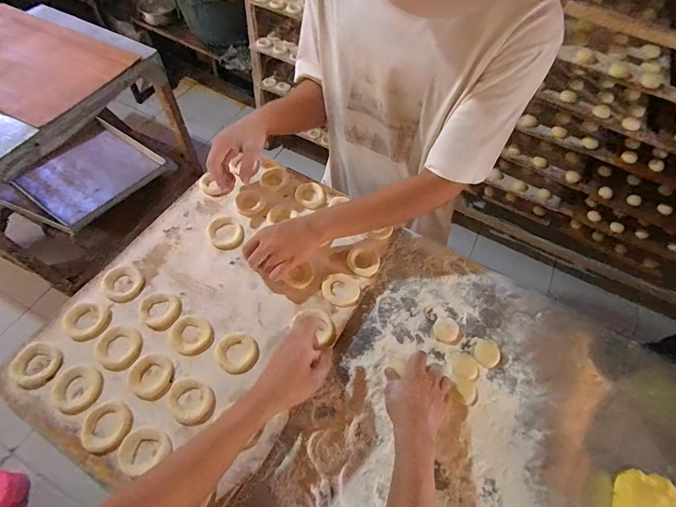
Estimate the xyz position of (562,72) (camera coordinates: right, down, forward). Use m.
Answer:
(0.750, -0.603, 1.209)

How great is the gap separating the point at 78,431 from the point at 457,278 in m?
0.667

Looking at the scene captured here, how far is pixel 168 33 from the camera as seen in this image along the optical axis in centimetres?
198.6

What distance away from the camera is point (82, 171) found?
65.90 inches

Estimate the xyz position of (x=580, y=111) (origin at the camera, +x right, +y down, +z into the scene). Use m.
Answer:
(0.789, -0.461, 1.176)

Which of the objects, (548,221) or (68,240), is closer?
(68,240)

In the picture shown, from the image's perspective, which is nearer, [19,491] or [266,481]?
[266,481]

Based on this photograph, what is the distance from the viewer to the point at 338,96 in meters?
0.725

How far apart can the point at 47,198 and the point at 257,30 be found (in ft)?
3.774

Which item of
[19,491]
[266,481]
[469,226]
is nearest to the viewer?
[266,481]

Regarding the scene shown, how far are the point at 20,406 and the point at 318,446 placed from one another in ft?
1.466

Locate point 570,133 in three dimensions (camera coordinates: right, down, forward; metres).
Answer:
(0.824, -0.424, 1.283)

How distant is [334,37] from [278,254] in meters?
0.405

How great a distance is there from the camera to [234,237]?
2.273ft

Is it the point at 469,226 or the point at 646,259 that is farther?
the point at 469,226

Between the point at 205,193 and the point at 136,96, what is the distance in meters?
2.012

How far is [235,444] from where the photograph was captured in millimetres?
431

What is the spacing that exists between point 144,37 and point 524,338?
2.686 meters

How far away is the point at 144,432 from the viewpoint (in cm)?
52.0

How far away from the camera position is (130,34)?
2.211m

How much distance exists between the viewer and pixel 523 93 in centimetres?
53.1

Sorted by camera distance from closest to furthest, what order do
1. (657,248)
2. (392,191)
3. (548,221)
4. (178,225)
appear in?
(392,191) → (178,225) → (657,248) → (548,221)

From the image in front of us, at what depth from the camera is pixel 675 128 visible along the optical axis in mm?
1179
